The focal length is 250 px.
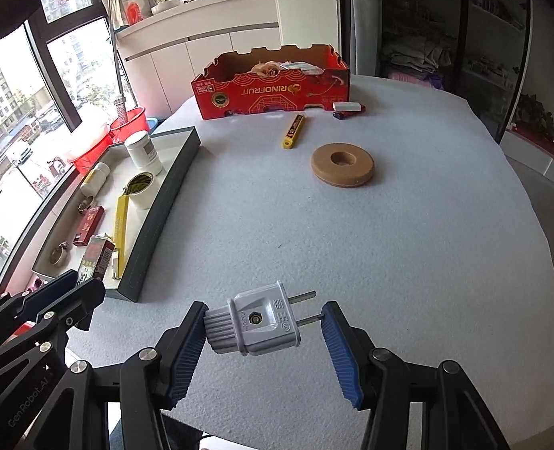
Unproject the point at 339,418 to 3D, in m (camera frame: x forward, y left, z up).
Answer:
(0.146, -0.052, -0.150)

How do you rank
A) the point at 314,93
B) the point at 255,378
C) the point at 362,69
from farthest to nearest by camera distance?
the point at 362,69
the point at 314,93
the point at 255,378

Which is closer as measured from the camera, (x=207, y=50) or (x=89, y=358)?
(x=89, y=358)

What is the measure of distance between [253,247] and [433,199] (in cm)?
23.8

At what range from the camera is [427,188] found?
28.8 cm

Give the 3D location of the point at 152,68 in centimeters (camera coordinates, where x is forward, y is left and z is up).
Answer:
(122.0, 78.5, 103.9)

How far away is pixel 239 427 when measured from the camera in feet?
0.480

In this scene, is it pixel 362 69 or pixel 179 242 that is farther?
pixel 362 69

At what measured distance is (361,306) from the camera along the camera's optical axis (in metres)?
0.205

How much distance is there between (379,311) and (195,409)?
0.604 ft

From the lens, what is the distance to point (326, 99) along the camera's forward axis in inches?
16.23

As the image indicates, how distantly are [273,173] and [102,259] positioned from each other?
9.40 inches

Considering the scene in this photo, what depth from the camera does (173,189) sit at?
30.8 centimetres

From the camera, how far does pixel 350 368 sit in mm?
69

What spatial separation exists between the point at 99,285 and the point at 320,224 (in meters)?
0.217

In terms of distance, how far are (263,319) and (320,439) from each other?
133 millimetres

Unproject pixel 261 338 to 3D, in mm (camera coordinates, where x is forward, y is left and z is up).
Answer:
(97, 6, -48)

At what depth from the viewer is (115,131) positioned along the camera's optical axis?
1253mm

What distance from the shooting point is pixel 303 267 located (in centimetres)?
23.6

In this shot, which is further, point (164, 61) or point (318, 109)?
point (164, 61)

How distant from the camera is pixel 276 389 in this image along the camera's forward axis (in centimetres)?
16.7

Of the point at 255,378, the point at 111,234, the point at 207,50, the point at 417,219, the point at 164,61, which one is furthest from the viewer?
the point at 164,61

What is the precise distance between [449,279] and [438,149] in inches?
9.69
